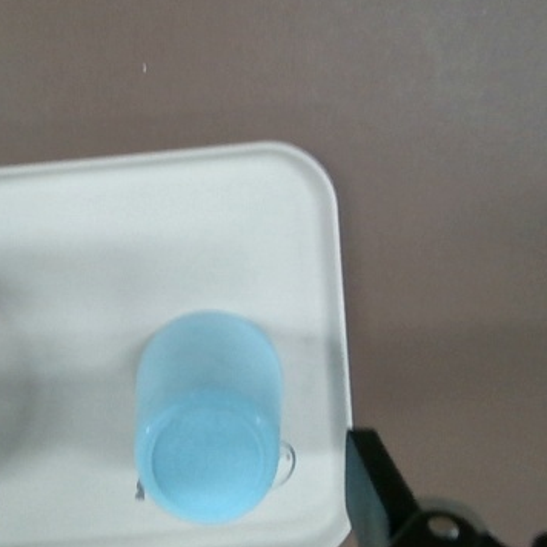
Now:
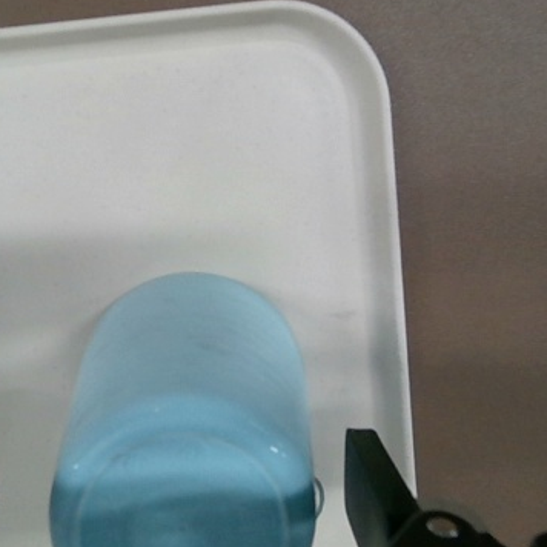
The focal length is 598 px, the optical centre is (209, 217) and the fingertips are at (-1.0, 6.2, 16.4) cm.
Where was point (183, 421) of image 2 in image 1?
[206, 397]
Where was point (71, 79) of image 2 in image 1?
[133, 188]
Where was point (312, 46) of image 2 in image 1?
[289, 168]
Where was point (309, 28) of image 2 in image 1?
[286, 158]
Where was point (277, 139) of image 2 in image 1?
[265, 226]
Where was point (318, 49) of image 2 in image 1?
[293, 170]
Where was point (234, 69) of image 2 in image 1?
[238, 183]
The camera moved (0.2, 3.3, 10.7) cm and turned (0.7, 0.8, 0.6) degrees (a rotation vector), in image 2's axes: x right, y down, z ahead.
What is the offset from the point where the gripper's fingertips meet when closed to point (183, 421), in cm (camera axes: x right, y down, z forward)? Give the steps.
In image 1: (206, 397)
Lens distortion: small
Corrected for the turn = (206, 397) rotated by (-0.7, -0.8, -0.6) degrees = (200, 405)
Shift in x = 200 − 183 = 17 px
Pixels from centre = 200 − 209 = -9 px
Depth = (focal length × move right − pixels from centre × move ahead) / shift = (598 × 0.2 − (-9) × 10.7) / 17 = (119.6 − (-96.3)) / 17 = 215.9 / 17 = 12.7 cm
Right of the camera = (x − centre x) × depth / focal length = (183 − 209) × 12.7 / 598 = -0.6 cm
Down from the camera = (y − centre y) × depth / focal length = (421 − 217) × 12.7 / 598 = 4.3 cm
Offset = (right, down, depth) − fingertips = (-0.6, 4.3, 12.7) − (-1.0, 6.2, 16.4) = (0.4, -1.9, -3.7) cm
Between the fingers? no
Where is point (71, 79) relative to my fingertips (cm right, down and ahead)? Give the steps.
In image 1: (133, 188)
Lens distortion: small
Corrected for the turn = (133, 188) rotated by (-0.7, -0.8, -0.6) degrees = (124, 196)
Shift in y = 196 − 79 = 117 px
Pixels from centre = 196 − 217 = -21 px
Depth = (focal length × move down − pixels from centre × move ahead) / shift = (598 × 3.3 − (-21) × 10.7) / 117 = (1973.4 − (-224.7)) / 117 = 2198.1 / 117 = 18.8 cm
Right of the camera = (x − centre x) × depth / focal length = (71 − 209) × 18.8 / 598 = -4.3 cm
Down from the camera = (y − centre y) × depth / focal length = (79 − 217) × 18.8 / 598 = -4.3 cm
Offset = (right, down, depth) − fingertips = (-4.3, -4.3, 18.8) − (-1.0, 6.2, 16.4) = (-3.3, -10.5, 2.4) cm
Between the fingers? no
